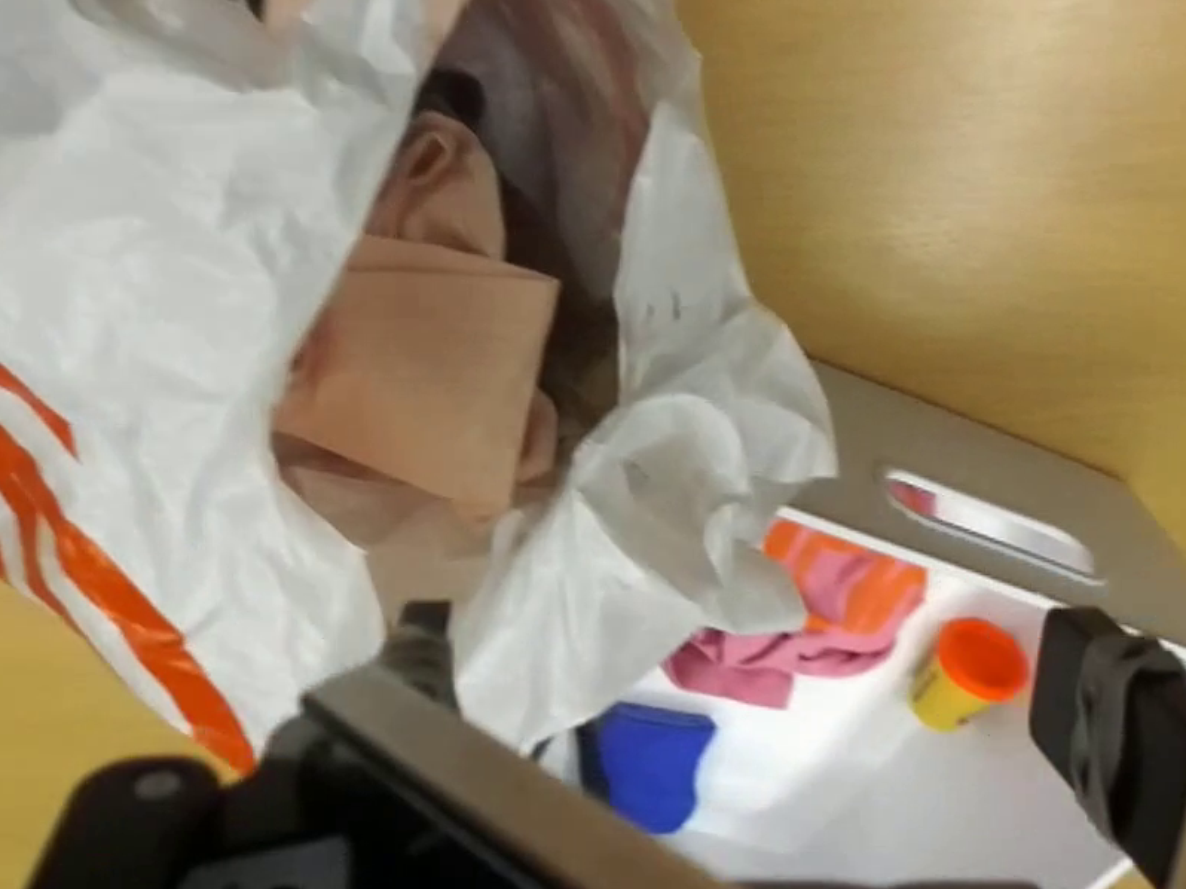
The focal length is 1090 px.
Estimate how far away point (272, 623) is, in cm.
34.6
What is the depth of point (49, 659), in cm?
70.3
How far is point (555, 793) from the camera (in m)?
0.096
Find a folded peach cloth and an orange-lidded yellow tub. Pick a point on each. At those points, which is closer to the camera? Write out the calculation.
Folded peach cloth: pixel (427, 366), depth ~ 41.2 cm
Orange-lidded yellow tub: pixel (969, 669), depth ~ 58.6 cm
Compare the depths: 41.2 < 58.6
Closer to the camera: folded peach cloth
